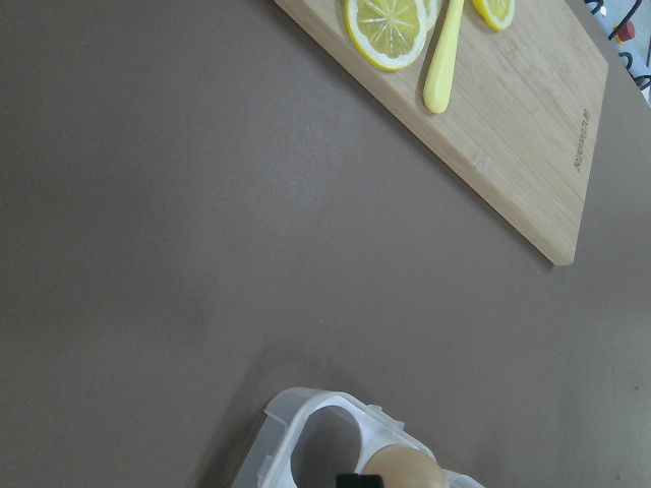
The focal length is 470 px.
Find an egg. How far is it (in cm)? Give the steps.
Location: (403, 467)
Edges: (365, 466), (438, 466)
Apparent size = 438 − 365 = 73 px
True size ≈ 3.6 cm
Depth = focal length × true size / apparent size = 470 × 3.6 / 73 = 23.2 cm
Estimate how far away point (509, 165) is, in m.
0.364
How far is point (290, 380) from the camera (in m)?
0.252
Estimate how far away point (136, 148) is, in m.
0.218
